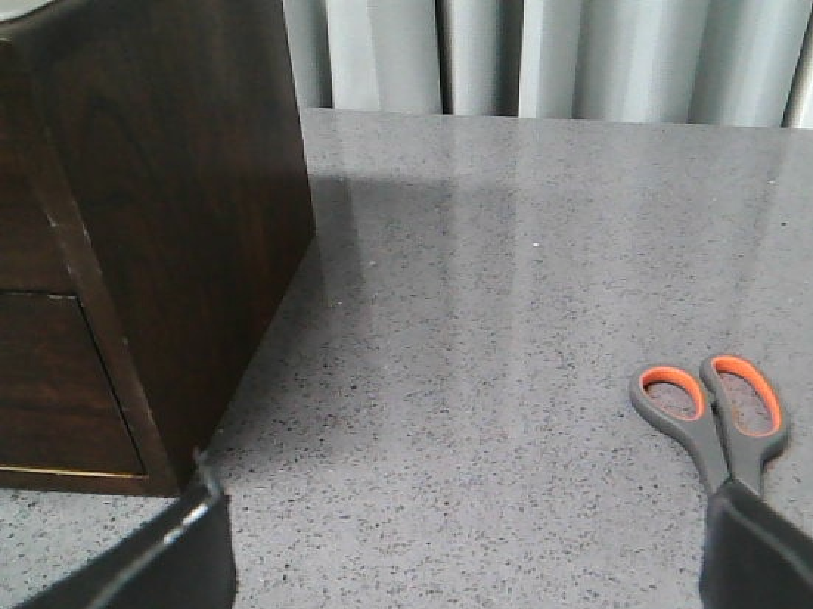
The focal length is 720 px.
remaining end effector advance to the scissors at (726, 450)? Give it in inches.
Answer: 8.5 inches
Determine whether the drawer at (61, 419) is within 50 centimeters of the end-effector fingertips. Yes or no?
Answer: yes
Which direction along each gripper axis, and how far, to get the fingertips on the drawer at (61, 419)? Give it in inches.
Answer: left: 6.9 inches, then down: 2.8 inches, then forward: 7.2 inches
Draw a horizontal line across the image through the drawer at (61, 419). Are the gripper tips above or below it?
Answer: below
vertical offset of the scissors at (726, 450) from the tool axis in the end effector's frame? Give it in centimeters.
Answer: down: 10.7 centimeters
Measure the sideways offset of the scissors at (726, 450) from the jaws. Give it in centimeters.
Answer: right: 12.6 centimeters
